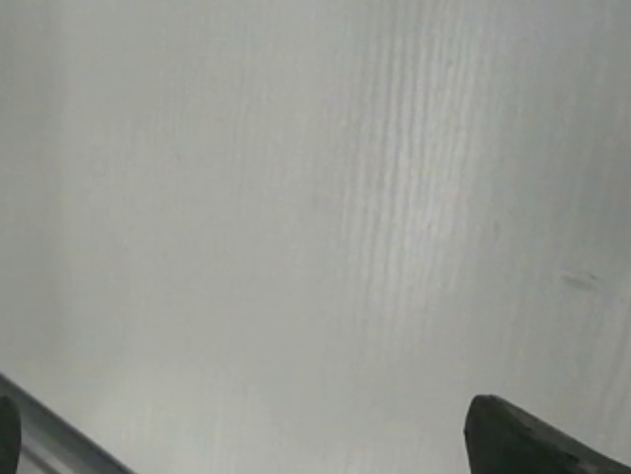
3D distance between pixel column 288, row 87 and pixel column 628, row 230 ... 5in
closest between pixel column 288, row 87 and pixel column 469, row 166 ... pixel column 469, row 166
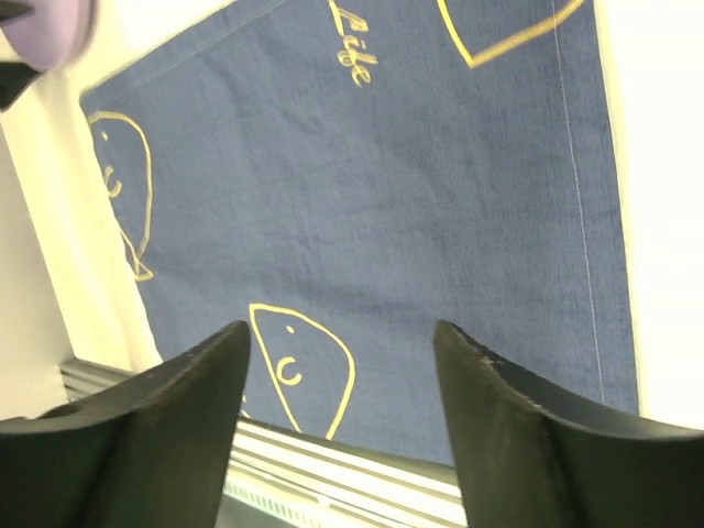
3D distance between pixel column 562, row 248 and pixel column 136, row 40 ... 18in
closest between pixel column 562, row 248 and pixel column 136, row 40 ... pixel column 562, row 248
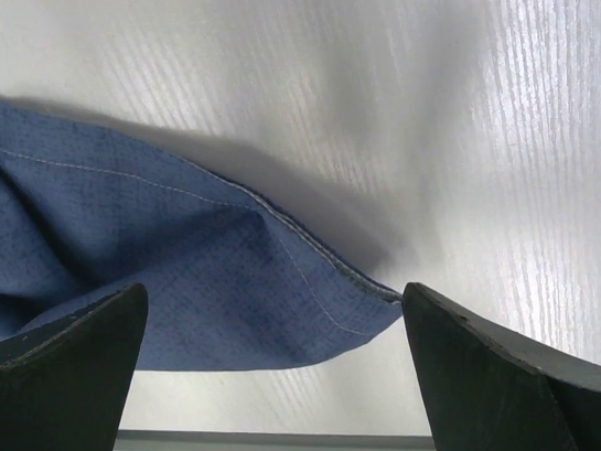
3D distance between pixel column 555, row 19 and pixel column 514, row 259 ... 4in
closest between pixel column 332, row 15 and pixel column 530, row 361 ... pixel column 530, row 361
